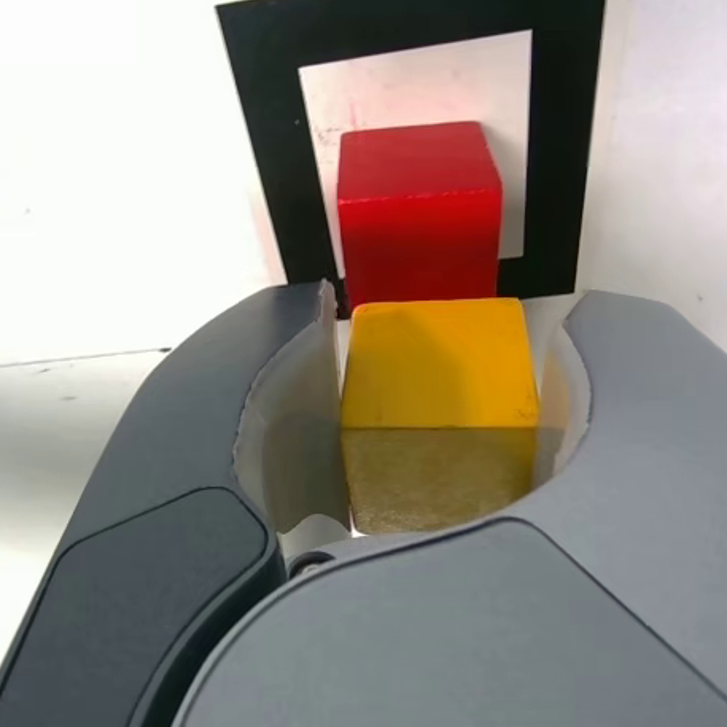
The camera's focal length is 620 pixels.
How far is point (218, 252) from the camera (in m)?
0.205
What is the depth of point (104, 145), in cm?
18.1
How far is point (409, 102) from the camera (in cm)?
17.2
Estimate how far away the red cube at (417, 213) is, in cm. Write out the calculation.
Real size ≈ 3.8 cm
Opposite edges: (338, 219), (501, 208)
Apparent size = √((501 - 338)² + (219 - 208)²) = 163 px
Distance = focal length × real size / apparent size = 620 × 3.8 / 163 = 14.5 cm
